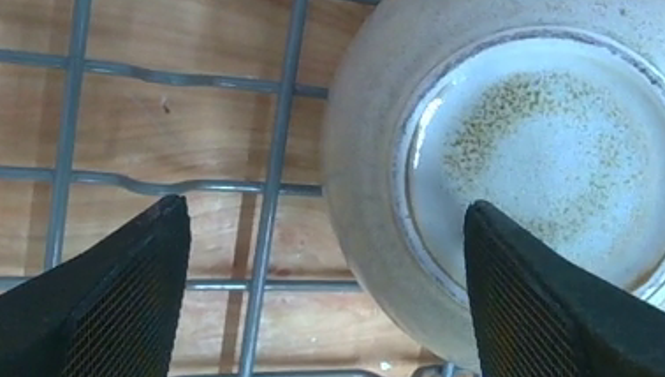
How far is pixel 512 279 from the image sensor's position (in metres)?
0.110

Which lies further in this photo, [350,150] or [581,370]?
[350,150]

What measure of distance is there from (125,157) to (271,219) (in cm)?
4.6

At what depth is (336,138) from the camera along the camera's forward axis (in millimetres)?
172

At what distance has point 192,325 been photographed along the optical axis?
0.226 m

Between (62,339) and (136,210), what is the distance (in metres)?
0.133

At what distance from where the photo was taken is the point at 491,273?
0.122 m

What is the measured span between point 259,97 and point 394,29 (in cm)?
6.6

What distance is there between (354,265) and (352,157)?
0.088 ft

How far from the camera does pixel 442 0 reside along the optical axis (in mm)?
157

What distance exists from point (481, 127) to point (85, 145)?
4.25 inches

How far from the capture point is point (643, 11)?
145 millimetres

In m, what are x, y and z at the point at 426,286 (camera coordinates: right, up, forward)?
(0.019, -0.020, 0.159)

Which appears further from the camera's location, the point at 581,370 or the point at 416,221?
the point at 416,221

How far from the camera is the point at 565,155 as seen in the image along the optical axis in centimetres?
14.7

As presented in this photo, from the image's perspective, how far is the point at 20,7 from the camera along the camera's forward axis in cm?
18.6

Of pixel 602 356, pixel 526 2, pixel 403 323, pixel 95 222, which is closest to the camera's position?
pixel 602 356

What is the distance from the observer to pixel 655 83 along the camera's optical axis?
13.9 cm

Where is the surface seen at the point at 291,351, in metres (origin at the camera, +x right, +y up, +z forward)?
(-0.013, -0.050, 0.240)

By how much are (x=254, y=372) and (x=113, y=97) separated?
9.4cm

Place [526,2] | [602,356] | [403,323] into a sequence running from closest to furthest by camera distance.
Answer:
1. [602,356]
2. [526,2]
3. [403,323]

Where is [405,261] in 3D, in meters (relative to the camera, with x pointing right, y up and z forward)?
(0.015, -0.015, 0.160)

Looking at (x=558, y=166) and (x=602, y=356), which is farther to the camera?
(x=558, y=166)
